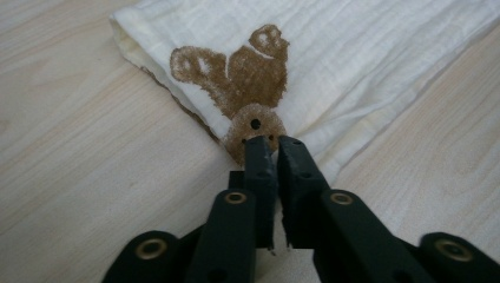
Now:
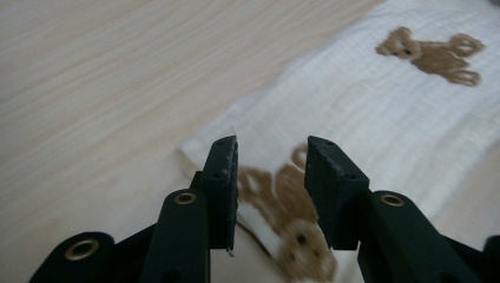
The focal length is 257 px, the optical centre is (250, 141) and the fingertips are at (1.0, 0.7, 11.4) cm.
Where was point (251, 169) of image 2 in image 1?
[202, 50]
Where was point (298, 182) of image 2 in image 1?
[256, 65]
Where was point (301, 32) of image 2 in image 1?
out of view
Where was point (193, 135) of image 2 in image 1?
[130, 4]
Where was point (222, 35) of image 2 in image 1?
out of view
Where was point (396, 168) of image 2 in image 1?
[368, 52]
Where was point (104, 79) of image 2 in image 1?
out of view
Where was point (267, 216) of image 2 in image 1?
[217, 98]
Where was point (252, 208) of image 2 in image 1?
[202, 90]
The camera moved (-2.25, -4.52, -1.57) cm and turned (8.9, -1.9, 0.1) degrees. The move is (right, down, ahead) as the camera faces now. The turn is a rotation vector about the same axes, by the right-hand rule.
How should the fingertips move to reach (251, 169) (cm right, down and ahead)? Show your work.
Same point in image 1: (202, 50)
Lens distortion: small
Without the rotation = (202, 50) rotated by (-8.9, 1.9, -0.1) degrees = (212, 93)
Shift in y = 93 − 169 = -76 px
Pixels from centre = 93 − 141 = -48 px
Depth = (focal length × move down − pixels from centre × move ahead) / shift = (257 × (-4.52) − (-48) × (-1.57)) / (-76) = (-1161.64 − 75.36) / (-76) = -1237 / (-76) = 16.3 cm
Right of the camera = (x − centre x) × depth / focal length = (251 − 250) × 16.3 / 257 = 0.1 cm
Down from the camera = (y − centre y) × depth / focal length = (169 − 141) × 16.3 / 257 = 1.8 cm
From the fingertips = (right, down, depth) − fingertips = (0.1, 1.8, 16.3) − (1.0, 0.7, 11.4) = (-0.9, 1.1, 4.9) cm
Between the fingers? no
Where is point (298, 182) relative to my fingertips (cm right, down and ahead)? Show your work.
Same point in image 1: (256, 65)
Lens distortion: small
Without the rotation = (256, 65) rotated by (-8.9, 1.9, -0.1) degrees = (264, 107)
Shift in y = 107 − 182 = -75 px
Pixels from centre = 107 − 141 = -34 px
Depth = (focal length × move down − pixels from centre × move ahead) / shift = (257 × (-4.52) − (-34) × (-1.57)) / (-75) = (-1161.64 − 53.38) / (-75) = -1215.02 / (-75) = 16.2 cm
Right of the camera = (x − centre x) × depth / focal length = (298 − 250) × 16.2 / 257 = 3.0 cm
Down from the camera = (y − centre y) × depth / focal length = (182 − 141) × 16.2 / 257 = 2.6 cm
From the fingertips = (right, down, depth) − fingertips = (3.0, 2.6, 16.2) − (1.0, 0.7, 11.4) = (2.0, 1.9, 4.8) cm
Between the fingers? no
